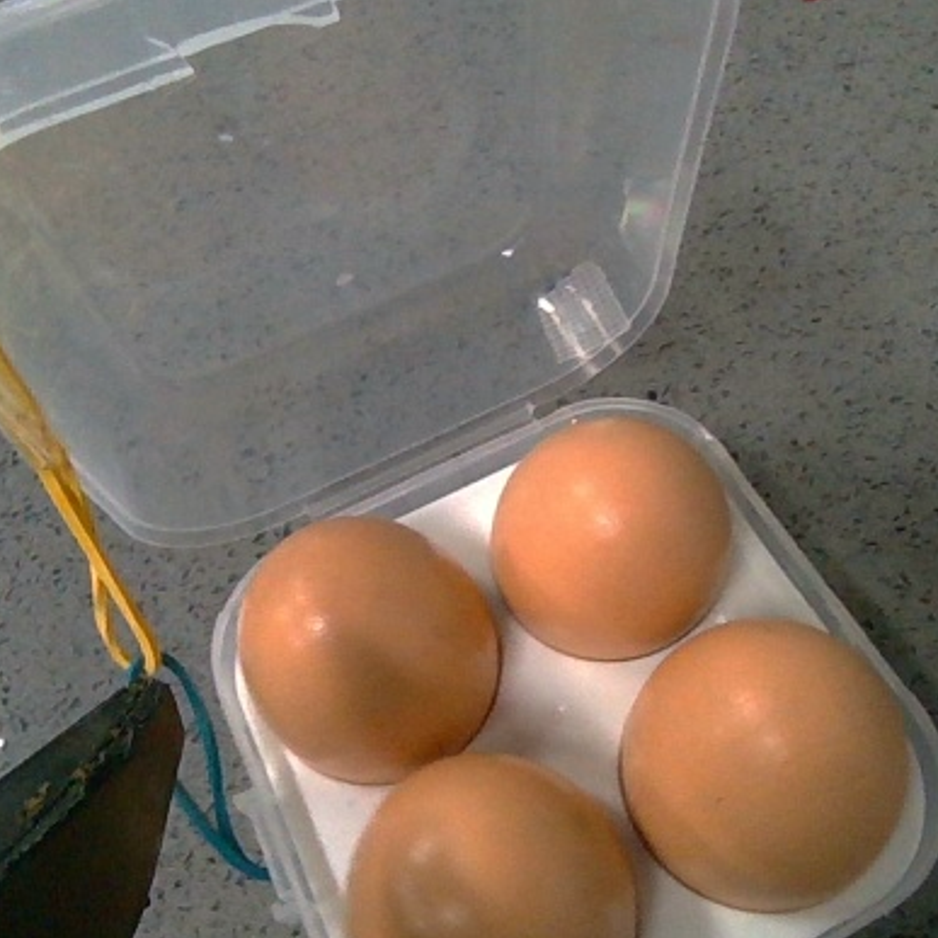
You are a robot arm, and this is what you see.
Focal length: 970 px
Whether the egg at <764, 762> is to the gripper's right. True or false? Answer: true
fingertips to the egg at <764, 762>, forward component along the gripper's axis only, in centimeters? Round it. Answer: around 2 centimeters
